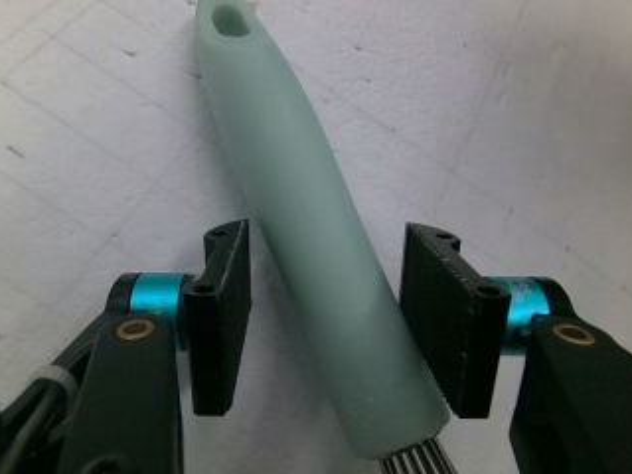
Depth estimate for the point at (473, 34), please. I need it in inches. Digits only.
7
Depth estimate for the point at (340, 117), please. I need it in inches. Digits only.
5
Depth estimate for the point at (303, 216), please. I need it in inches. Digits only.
3
